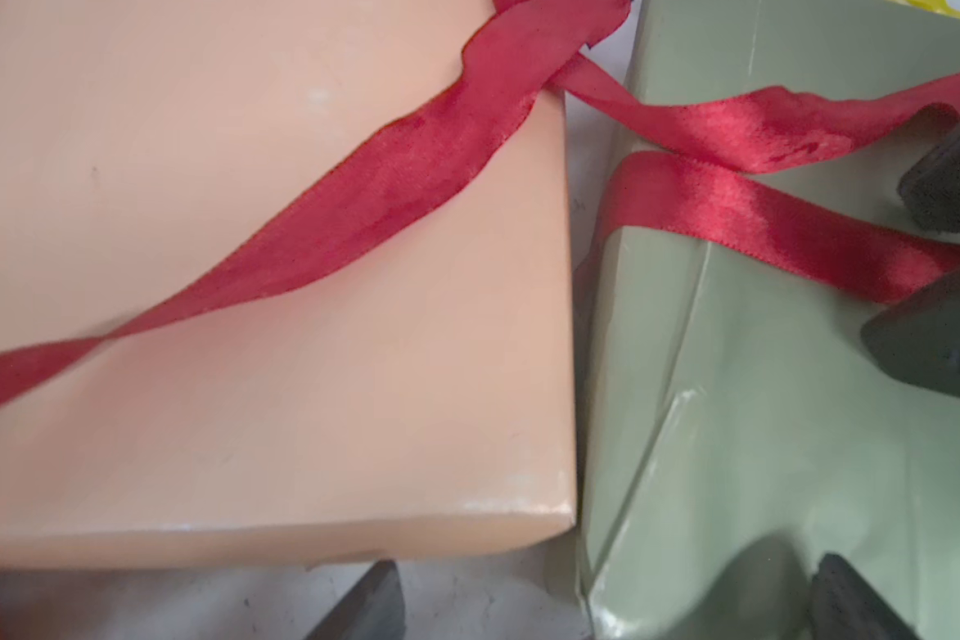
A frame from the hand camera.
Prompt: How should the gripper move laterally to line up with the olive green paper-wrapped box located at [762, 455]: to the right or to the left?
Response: right

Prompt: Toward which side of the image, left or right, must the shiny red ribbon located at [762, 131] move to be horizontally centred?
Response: left

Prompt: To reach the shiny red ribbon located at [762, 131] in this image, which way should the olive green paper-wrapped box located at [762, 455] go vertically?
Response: up

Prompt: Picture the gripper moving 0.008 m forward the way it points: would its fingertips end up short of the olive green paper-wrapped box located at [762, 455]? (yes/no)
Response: Yes

